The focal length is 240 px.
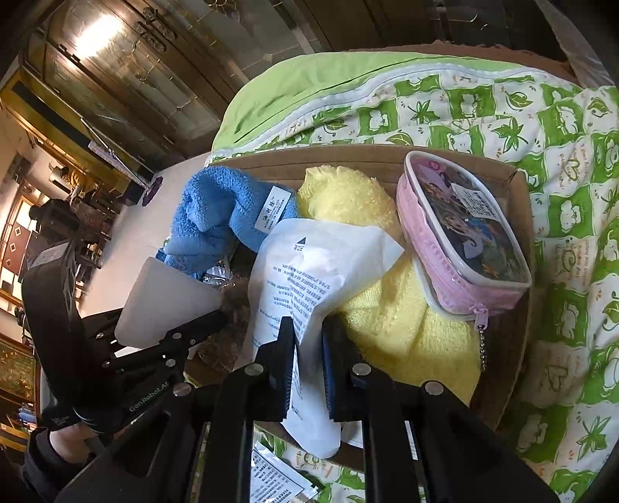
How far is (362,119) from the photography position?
202mm

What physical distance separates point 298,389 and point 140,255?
1.788 m

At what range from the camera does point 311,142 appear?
0.228m

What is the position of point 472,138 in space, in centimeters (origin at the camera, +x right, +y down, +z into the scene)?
(11.4, -8.5, 11.9)

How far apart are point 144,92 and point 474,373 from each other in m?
1.816

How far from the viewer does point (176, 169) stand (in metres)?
1.667

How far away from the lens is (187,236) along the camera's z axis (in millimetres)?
161

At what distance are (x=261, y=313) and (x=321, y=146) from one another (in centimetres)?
12.8

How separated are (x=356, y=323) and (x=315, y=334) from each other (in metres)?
0.020

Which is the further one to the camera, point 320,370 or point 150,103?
point 150,103

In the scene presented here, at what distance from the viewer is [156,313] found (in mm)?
140

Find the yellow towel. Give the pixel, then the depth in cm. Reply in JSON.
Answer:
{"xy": [387, 309], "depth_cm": 10.3}

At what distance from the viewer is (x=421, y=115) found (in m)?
0.160

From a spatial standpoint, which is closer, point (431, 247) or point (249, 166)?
point (431, 247)

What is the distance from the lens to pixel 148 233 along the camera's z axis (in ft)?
4.853

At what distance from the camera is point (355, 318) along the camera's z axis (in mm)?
106

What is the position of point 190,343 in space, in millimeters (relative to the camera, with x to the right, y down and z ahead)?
(-84, 58, 149)

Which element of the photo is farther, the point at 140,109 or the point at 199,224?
the point at 140,109
